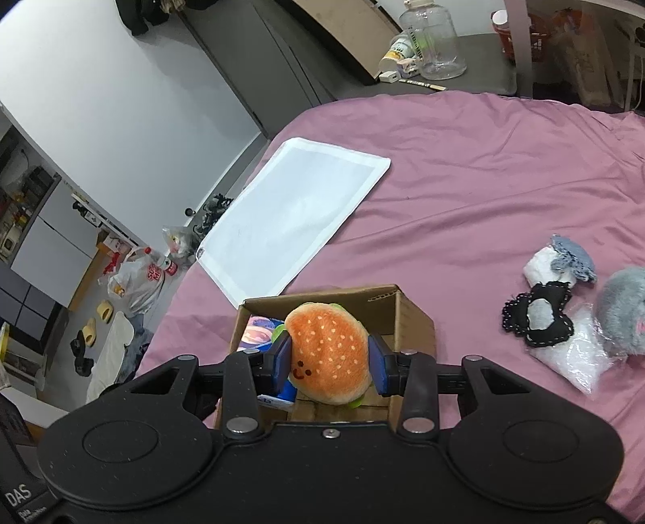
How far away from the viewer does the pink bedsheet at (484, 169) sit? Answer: Estimated at 0.346 meters.
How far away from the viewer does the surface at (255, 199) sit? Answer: Estimated at 0.520 meters.
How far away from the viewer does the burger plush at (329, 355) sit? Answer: Estimated at 0.126 meters.
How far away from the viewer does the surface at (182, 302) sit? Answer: Estimated at 0.473 meters.
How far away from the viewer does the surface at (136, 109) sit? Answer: Estimated at 1.016 meters.
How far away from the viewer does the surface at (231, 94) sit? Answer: Estimated at 1.400 meters.
